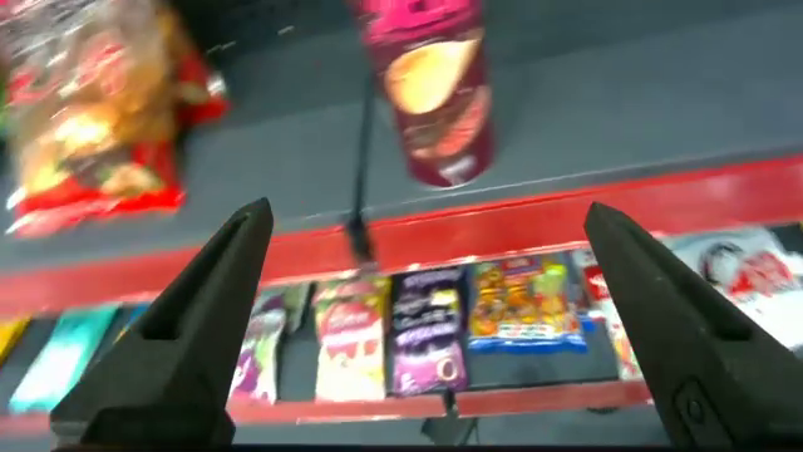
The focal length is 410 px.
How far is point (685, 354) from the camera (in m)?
0.084
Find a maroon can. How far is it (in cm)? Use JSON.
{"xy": [422, 33], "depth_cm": 19.2}
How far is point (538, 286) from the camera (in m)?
0.605
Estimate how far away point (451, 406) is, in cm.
59.3
